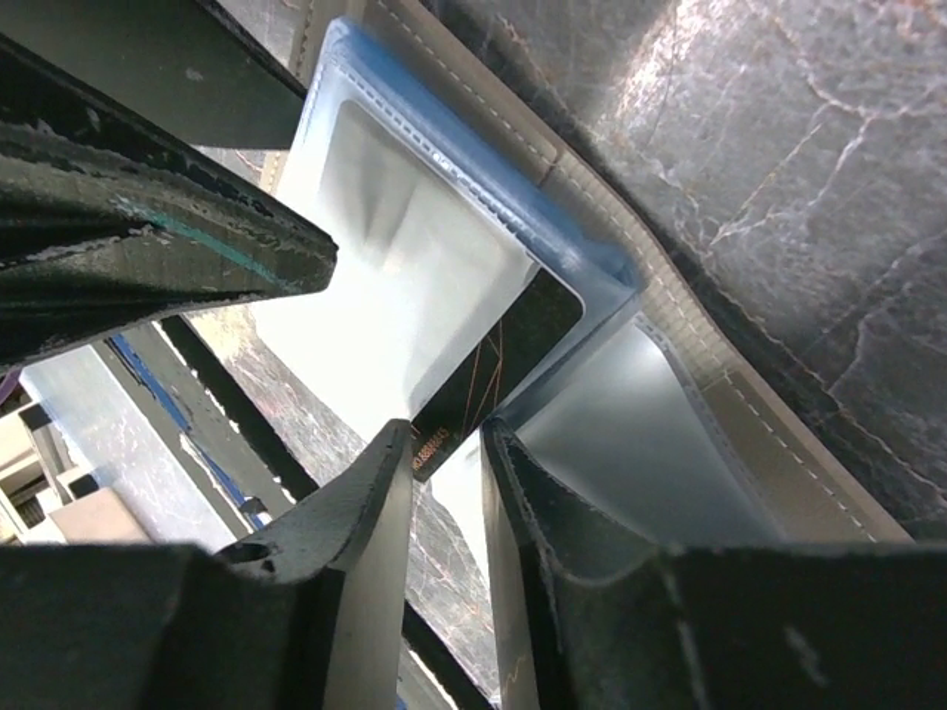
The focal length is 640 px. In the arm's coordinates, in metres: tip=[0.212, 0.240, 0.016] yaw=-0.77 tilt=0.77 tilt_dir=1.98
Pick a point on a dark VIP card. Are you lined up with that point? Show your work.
Dark VIP card: pixel (518, 340)
Going straight down, the gripper lands at: (447, 430)
Offset right in the picture ≈ 0.019 m
Offset up in the picture ≈ 0.034 m
Picture right, in the arm's axes = (cos(yaw), sin(yaw)) = (cos(-0.77), sin(-0.77)) = (0.718, -0.696)
Picture up, in the arm's axes = (-sin(yaw), cos(yaw)) = (0.696, 0.718)
Move = offset right × picture right + offset up × picture up = 0.019 × (0.718, -0.696) + 0.034 × (0.696, 0.718) = (0.037, 0.011) m
New position = tip + move = (0.212, 0.240) + (0.037, 0.011) = (0.249, 0.251) m
Length of the move = √(0.037² + 0.011²) = 0.039 m
Lined up (within 0.02 m)? 0.039 ≥ 0.02, so no
